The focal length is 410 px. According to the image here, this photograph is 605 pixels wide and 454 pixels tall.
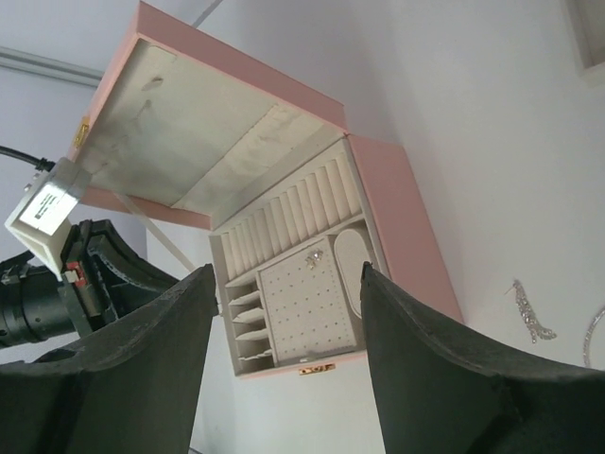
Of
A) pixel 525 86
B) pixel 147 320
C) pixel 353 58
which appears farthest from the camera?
pixel 353 58

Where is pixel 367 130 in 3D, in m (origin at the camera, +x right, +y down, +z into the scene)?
(0.065, -0.098, 0.416)

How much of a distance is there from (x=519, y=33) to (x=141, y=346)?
1.137ft

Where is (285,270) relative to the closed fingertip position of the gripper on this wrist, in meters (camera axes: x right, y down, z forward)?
(-0.010, 0.024, 0.242)

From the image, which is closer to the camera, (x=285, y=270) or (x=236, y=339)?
(x=285, y=270)

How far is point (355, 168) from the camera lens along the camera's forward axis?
327mm

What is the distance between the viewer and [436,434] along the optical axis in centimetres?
7.5

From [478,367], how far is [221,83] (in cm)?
27.7

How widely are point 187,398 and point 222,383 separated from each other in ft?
1.784

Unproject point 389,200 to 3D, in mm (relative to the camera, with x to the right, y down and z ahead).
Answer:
(71, -22, 334)

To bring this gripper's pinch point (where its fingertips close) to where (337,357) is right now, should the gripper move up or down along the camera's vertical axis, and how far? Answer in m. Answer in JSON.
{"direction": "down", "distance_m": 0.089}

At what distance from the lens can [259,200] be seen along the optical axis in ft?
1.381

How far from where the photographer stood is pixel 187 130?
1.124 ft

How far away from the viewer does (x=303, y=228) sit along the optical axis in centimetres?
38.0

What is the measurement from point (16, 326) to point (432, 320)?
311 mm

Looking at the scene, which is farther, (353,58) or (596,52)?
(353,58)

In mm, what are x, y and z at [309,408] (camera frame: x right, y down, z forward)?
(8, 210, 471)

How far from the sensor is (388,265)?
30.0 centimetres

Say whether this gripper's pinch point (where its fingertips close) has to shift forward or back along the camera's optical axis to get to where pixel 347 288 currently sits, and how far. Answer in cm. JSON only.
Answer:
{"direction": "forward", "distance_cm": 17.6}

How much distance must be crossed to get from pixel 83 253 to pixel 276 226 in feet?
0.600

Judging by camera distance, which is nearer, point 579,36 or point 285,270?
point 579,36

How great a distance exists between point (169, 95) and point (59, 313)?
18.0 cm

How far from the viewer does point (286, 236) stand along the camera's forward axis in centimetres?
39.8

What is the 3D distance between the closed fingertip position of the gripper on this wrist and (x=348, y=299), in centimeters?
19.1

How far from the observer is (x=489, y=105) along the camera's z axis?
325 mm

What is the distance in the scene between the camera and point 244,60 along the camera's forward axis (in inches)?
11.09

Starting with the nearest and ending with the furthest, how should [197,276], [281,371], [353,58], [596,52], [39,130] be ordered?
[197,276]
[596,52]
[281,371]
[353,58]
[39,130]
